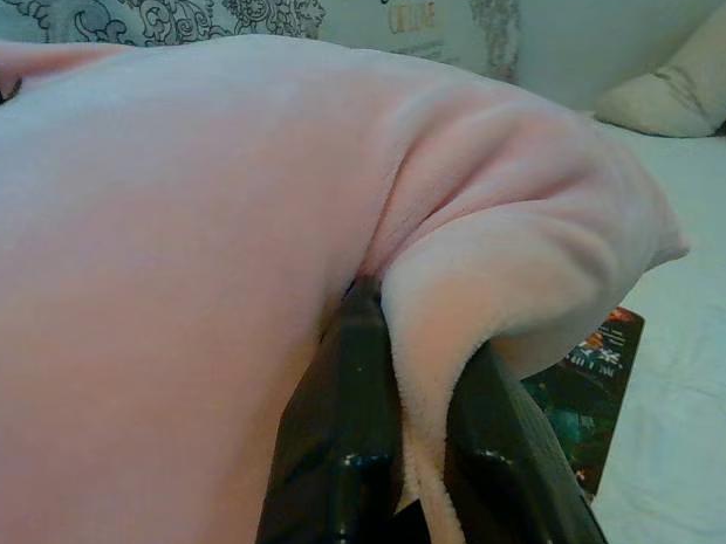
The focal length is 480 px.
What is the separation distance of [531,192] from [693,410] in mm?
362

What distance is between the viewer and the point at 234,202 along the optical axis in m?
0.086

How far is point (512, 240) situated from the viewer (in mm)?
92

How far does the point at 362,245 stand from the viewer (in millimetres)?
98

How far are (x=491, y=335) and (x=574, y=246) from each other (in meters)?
0.045

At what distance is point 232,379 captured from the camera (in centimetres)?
7.3

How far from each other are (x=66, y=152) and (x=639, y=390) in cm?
42.4

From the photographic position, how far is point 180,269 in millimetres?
76

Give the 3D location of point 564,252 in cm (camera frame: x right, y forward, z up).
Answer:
(4.2, 9.9, 0.4)

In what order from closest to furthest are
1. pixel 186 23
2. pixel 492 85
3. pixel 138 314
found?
pixel 138 314 → pixel 492 85 → pixel 186 23

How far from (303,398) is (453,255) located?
3.8 centimetres

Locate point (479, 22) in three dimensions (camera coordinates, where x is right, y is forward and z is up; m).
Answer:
(0.250, 1.014, 0.535)

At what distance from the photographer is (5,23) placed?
0.346 meters

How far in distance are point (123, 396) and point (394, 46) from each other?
0.794m

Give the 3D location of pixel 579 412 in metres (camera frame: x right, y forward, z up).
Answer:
(0.153, 0.340, -0.100)

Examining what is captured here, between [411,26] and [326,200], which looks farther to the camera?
[411,26]

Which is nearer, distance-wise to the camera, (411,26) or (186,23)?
(186,23)

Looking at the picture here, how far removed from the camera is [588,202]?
0.374 feet

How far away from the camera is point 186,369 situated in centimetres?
7.1

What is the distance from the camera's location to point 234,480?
2.70 inches

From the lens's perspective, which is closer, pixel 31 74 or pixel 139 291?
pixel 139 291

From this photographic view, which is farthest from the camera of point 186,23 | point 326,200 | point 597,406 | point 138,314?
point 186,23

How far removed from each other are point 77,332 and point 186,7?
19.81 inches
